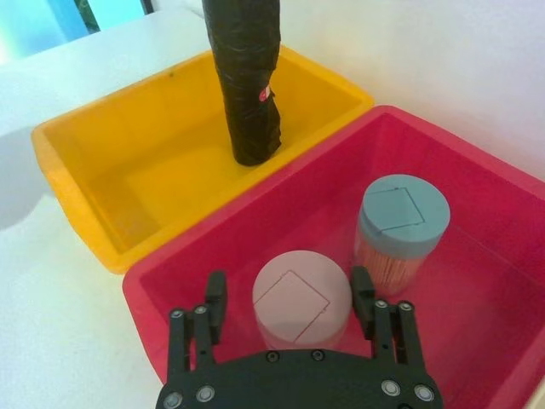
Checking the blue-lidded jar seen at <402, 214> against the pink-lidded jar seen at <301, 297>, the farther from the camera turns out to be the blue-lidded jar.
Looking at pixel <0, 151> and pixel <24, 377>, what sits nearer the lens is pixel <24, 377>.
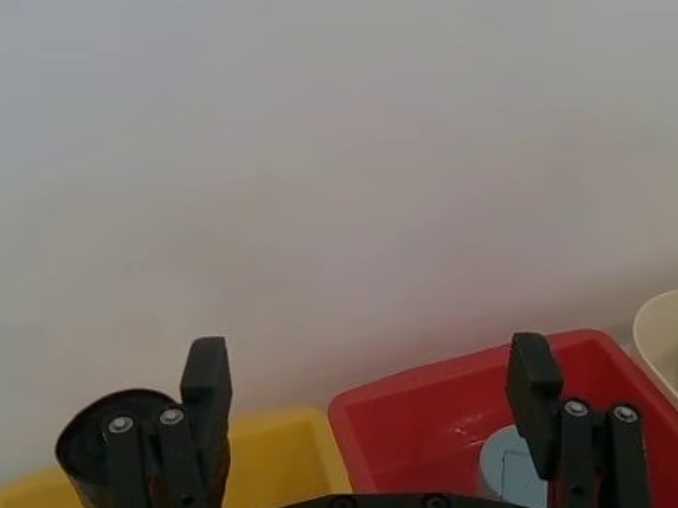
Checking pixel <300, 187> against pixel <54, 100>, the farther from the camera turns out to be pixel <300, 187>.
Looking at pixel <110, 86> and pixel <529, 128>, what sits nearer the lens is pixel <110, 86>.
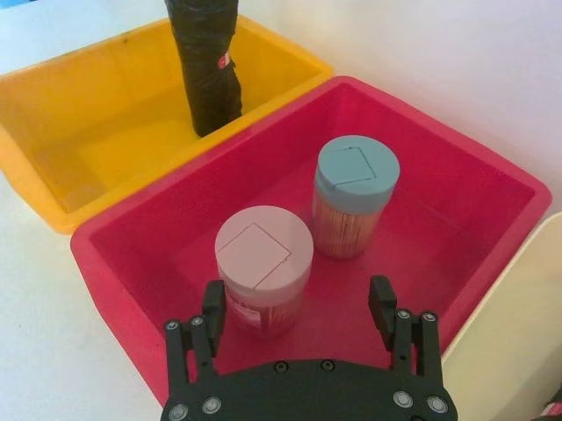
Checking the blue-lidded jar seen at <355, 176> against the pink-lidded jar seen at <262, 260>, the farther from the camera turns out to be the blue-lidded jar.
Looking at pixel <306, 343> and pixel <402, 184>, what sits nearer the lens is pixel <306, 343>.
